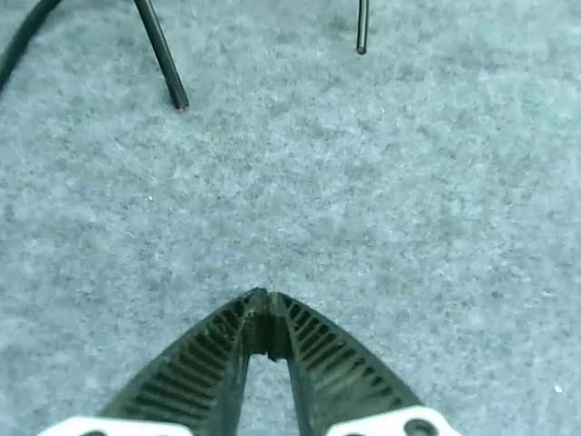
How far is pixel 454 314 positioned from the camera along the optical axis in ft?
0.486

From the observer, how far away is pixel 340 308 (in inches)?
5.72

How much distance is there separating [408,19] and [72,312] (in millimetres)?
166

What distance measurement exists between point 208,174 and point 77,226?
0.048 metres

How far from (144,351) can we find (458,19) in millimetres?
175

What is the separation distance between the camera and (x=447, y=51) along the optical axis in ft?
0.544

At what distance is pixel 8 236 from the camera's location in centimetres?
14.0

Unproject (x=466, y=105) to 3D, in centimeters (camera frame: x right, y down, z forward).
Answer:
(6.5, -4.4, 16.2)

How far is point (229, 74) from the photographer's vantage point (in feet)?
0.511

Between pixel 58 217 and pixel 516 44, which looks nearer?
pixel 58 217

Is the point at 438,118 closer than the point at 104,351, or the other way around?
the point at 104,351

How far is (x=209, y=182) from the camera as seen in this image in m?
0.148

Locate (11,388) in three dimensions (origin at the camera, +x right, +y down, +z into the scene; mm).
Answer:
(-94, 55, 132)

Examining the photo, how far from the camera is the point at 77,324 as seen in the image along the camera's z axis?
137 millimetres

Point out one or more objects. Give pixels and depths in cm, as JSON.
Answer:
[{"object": "desk", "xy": [409, 182], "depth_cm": 15.5}]

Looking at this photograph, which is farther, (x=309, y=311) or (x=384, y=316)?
(x=384, y=316)

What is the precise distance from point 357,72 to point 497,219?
0.078 metres

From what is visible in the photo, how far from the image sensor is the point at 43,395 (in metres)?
0.132
